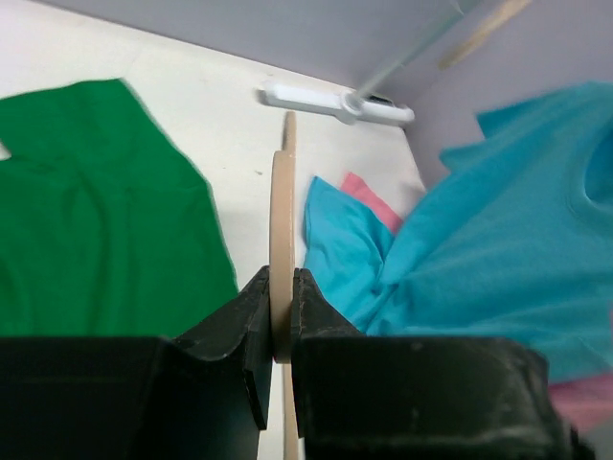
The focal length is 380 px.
Q1. Along the viewing direction, how far away is the spot at (283, 301)?
A1. about 10.9 cm

Q2. Along the viewing direction, how far away is the spot at (533, 65)?
A2. about 66.3 cm

Q3. Along the viewing direction, how far away is the spot at (342, 302)?
A3. about 52.6 cm

Q4. Along the viewing direction, how far away is the spot at (531, 122)?
A4. about 52.4 cm

Q5. Along the viewing direction, how far away is the spot at (64, 279)?
A5. about 35.7 cm

Q6. Along the viewing direction, how far away is the spot at (260, 287)?
A6. about 11.8 cm

Q7. what depth is the spot at (176, 135) at
A7. about 49.1 cm

